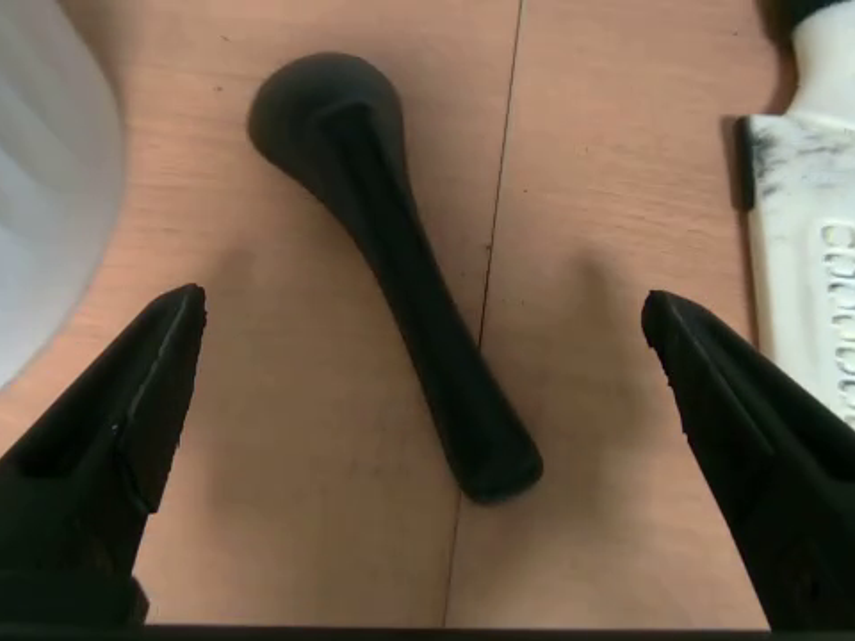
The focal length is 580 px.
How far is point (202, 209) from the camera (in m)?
0.173
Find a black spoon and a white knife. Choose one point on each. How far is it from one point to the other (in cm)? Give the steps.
Black spoon: at (389, 266), depth ≈ 15.6 cm
White knife: at (834, 250), depth ≈ 16.2 cm
Difference across the image ≈ 12.5 cm
Depth difference = 16.2 − 15.6 = 0.6 cm
Total distance = √(difference across the image² + depth difference²) = √(12.5² + 0.6²) = 12.5 cm
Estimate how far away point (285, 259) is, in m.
0.171
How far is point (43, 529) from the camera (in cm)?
6.8
